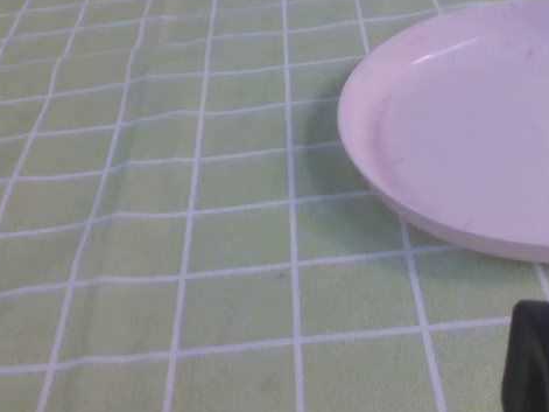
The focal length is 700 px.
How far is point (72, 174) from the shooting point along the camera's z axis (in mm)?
366

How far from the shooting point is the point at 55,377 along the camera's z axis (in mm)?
274

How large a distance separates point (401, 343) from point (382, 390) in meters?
0.020

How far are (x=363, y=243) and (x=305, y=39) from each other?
178 mm

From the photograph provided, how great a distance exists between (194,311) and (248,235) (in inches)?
1.78

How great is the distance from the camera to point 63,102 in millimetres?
418

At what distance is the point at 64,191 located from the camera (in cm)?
35.6

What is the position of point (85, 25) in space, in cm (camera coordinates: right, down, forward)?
(-12.8, -12.3, 48.5)

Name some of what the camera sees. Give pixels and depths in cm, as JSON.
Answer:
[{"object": "pink plate", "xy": [520, 138], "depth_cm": 32.7}]

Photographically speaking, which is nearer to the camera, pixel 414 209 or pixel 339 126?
pixel 414 209

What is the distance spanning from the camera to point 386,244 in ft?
0.970

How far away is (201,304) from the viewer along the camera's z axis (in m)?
0.288

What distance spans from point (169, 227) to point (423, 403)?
0.469ft

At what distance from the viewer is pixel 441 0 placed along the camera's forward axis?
44.0 centimetres

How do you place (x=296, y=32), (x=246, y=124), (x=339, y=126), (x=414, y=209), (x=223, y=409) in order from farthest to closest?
(x=296, y=32), (x=246, y=124), (x=339, y=126), (x=414, y=209), (x=223, y=409)

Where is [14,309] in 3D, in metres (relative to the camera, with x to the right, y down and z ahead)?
(-0.110, 0.044, 0.303)

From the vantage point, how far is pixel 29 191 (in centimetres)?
36.1

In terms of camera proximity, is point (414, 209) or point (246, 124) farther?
point (246, 124)
